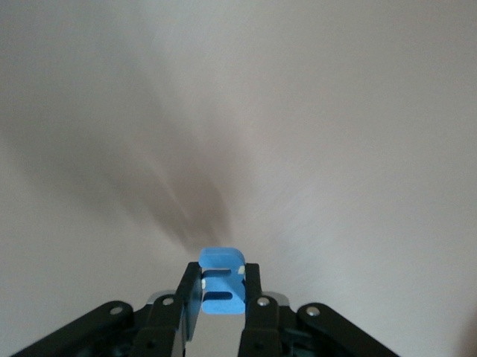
how long the blue letter in real life
A. 3.6 centimeters
B. 6.9 centimeters
Answer: A
To pick up the blue letter, how wide is it across?
A. 2.1 centimeters
B. 1.0 centimeters
Answer: A
What's the distance from my viewpoint to the blue letter?
A. 14.6 centimeters
B. 6.9 centimeters
Answer: A
